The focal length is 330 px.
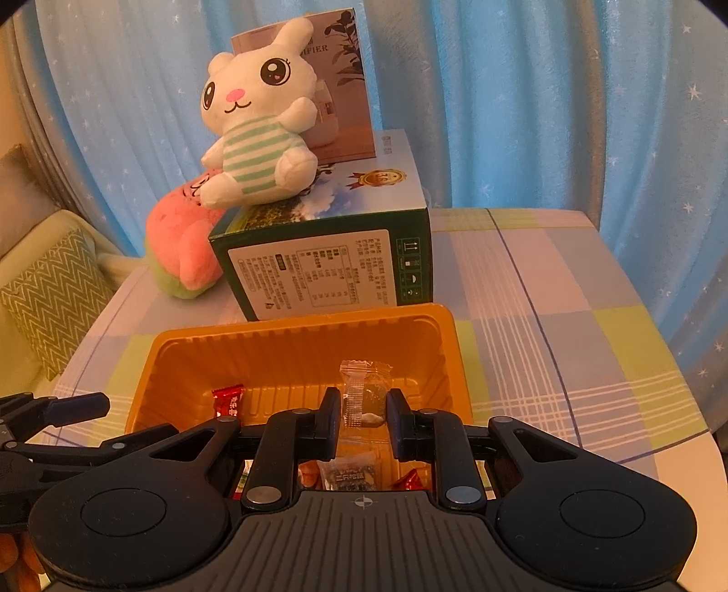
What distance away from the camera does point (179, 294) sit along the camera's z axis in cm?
40.9

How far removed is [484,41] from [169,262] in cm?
55.7

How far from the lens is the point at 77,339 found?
2.692 ft

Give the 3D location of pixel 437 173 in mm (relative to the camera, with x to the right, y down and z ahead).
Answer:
(115, -221, 492)

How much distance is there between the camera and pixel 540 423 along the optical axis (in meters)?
0.25

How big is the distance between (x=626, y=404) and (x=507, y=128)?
469 millimetres

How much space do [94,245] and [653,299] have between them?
5.447 ft

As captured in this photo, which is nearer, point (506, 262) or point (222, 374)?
point (222, 374)

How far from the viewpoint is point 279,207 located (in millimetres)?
297

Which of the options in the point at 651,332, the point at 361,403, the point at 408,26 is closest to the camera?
the point at 361,403

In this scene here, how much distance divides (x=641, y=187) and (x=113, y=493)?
72.2 centimetres

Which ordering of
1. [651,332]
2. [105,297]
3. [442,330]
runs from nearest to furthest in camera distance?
[442,330] → [651,332] → [105,297]

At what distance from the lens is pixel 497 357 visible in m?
0.30

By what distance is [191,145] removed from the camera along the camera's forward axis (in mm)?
633

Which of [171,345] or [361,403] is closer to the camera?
[361,403]

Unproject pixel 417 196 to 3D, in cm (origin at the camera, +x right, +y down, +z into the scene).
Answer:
(4.6, -10.1, 27.5)

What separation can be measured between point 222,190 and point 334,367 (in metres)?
0.18

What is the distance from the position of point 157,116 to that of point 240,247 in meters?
0.66

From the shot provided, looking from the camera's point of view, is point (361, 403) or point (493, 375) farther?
point (493, 375)

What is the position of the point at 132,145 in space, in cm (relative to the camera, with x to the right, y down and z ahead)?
(-66.5, -48.9, 72.3)

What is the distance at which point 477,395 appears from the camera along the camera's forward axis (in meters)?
0.28

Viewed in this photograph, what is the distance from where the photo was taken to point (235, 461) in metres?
0.08

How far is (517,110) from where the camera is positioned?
1.483 feet
